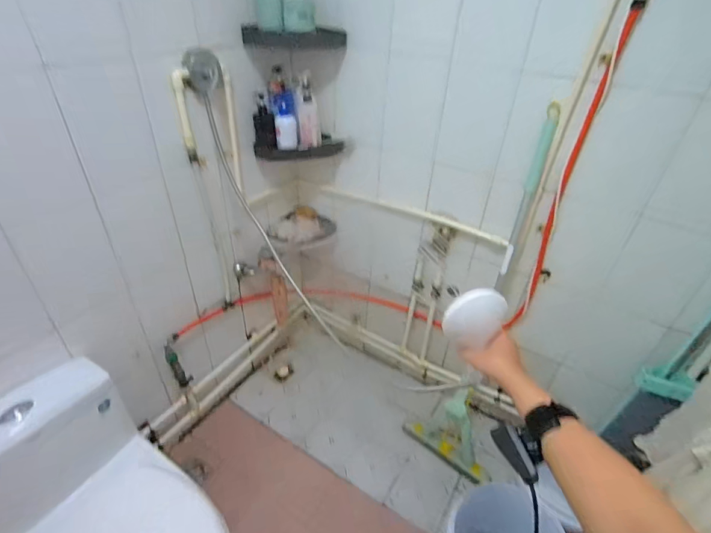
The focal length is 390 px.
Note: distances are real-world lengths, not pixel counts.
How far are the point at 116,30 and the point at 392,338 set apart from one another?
4.600 ft

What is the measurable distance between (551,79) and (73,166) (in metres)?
1.189

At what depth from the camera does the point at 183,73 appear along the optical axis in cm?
105.8

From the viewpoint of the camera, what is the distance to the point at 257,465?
1504 mm

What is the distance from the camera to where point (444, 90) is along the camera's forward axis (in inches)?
45.07

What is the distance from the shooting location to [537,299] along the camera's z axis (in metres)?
1.361

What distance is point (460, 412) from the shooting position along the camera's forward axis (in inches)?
53.99

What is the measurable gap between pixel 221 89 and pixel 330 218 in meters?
0.653

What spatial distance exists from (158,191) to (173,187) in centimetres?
4.9

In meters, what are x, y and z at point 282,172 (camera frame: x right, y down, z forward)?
(-0.276, -0.354, 1.489)

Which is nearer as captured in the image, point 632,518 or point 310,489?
point 632,518

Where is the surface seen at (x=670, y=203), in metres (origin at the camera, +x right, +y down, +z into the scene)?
(0.820, -0.165, 1.023)

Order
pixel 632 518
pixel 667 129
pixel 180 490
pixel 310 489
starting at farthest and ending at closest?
pixel 310 489 > pixel 180 490 > pixel 667 129 > pixel 632 518

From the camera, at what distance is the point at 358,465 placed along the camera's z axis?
1.485 metres

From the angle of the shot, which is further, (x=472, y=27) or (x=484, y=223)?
(x=484, y=223)

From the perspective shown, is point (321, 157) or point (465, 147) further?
point (321, 157)

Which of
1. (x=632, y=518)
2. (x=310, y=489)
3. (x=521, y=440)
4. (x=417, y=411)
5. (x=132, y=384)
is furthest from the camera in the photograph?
(x=417, y=411)

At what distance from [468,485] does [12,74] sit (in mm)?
1735

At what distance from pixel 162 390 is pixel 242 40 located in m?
1.166

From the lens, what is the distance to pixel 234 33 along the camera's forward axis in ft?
3.750

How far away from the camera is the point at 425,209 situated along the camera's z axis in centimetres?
136.6

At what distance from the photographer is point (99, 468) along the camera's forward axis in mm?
1025

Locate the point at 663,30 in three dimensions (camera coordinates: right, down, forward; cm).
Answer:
(70.7, -54.2, 90.1)
